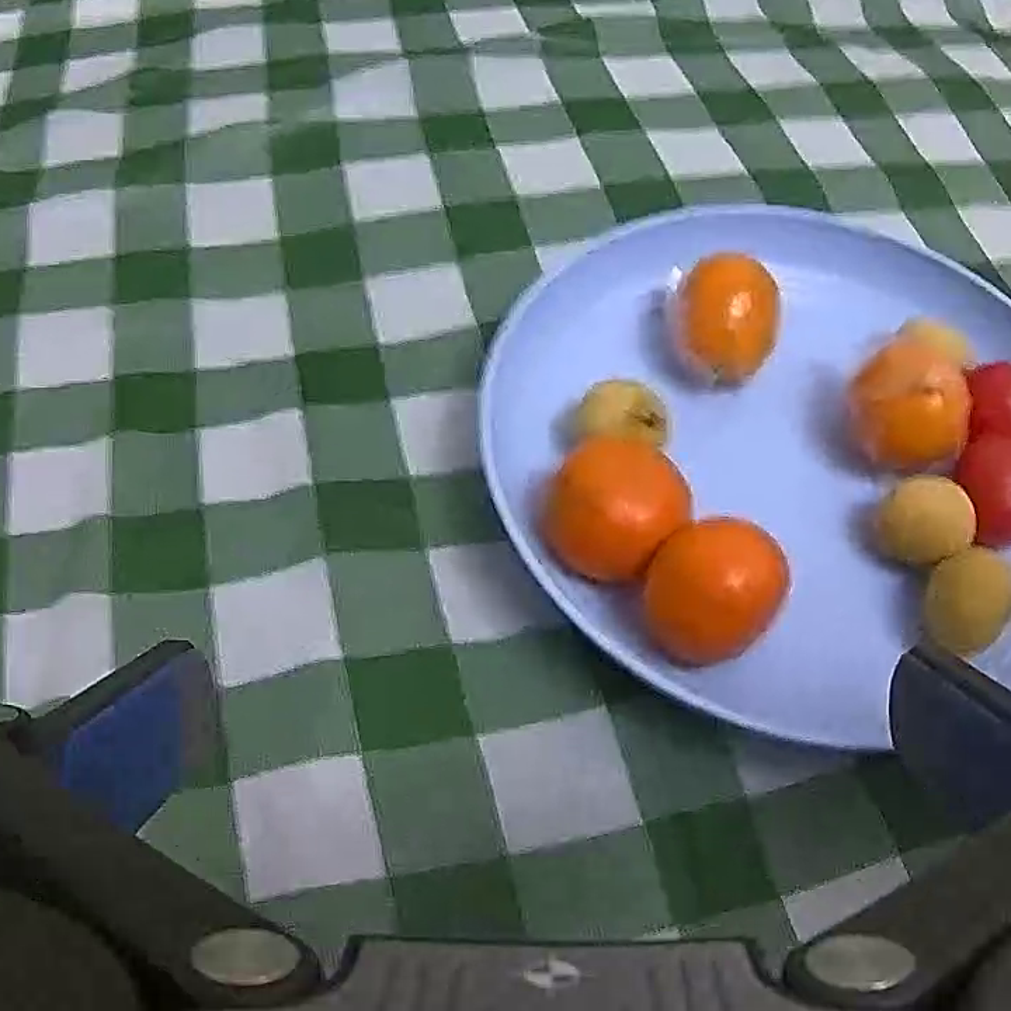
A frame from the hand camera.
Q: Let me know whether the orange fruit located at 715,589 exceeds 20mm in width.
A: yep
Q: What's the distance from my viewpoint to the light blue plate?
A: 320mm
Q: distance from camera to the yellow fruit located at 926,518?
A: 283mm
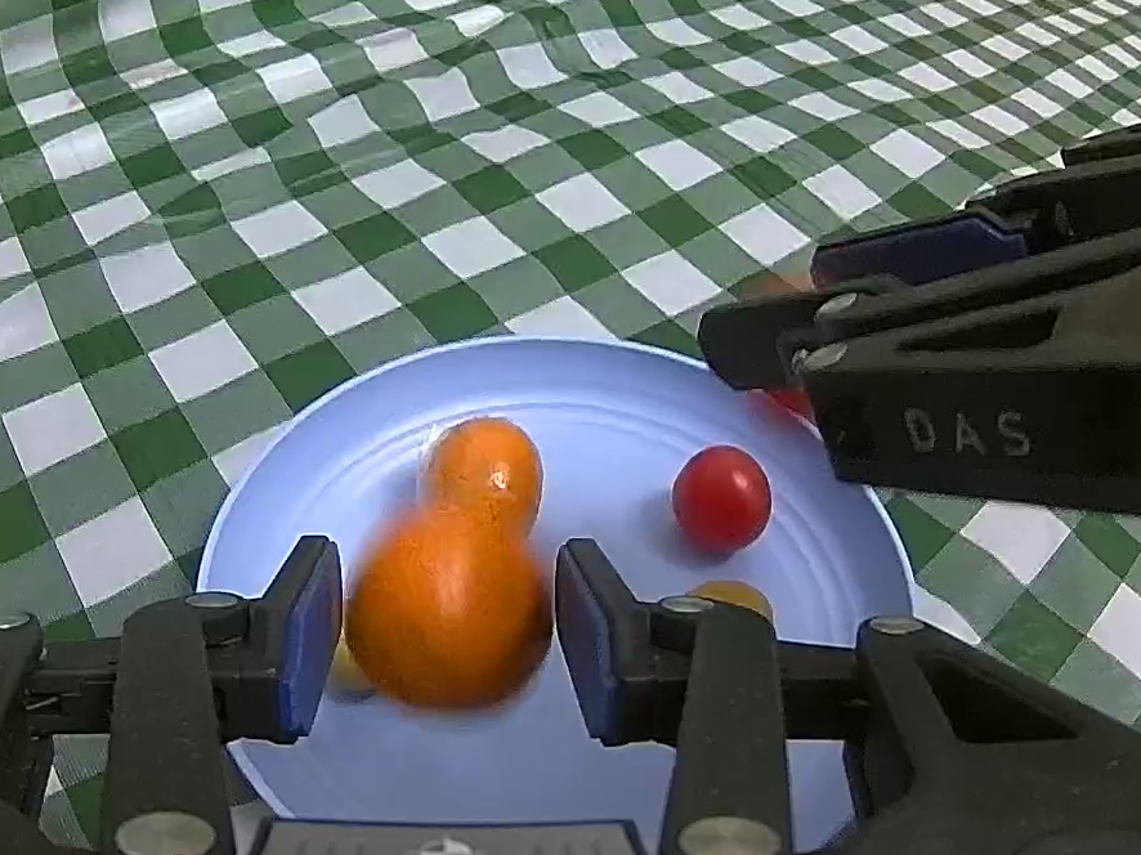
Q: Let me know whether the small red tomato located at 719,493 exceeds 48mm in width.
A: nope
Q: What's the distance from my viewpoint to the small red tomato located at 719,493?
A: 277mm
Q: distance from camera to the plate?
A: 323mm
